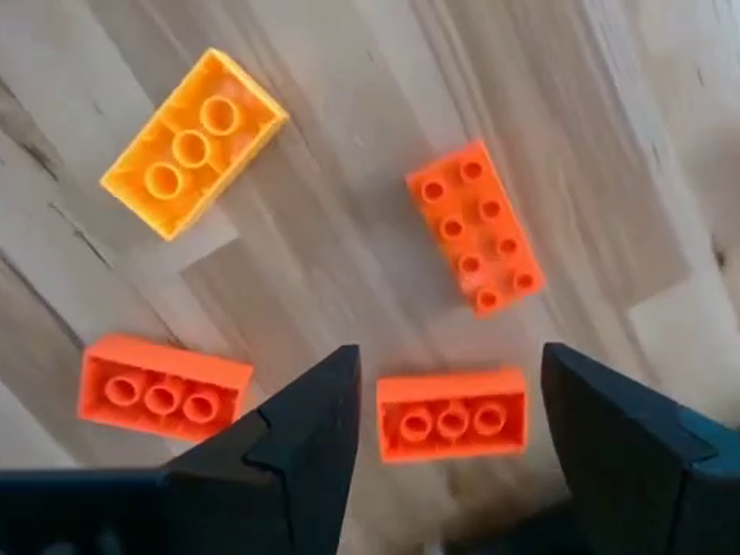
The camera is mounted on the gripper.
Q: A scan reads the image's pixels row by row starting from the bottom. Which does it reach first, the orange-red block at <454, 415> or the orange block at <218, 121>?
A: the orange-red block
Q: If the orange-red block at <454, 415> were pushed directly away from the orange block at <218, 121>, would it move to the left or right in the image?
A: right
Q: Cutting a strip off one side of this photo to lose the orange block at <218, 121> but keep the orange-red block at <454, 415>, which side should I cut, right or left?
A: left
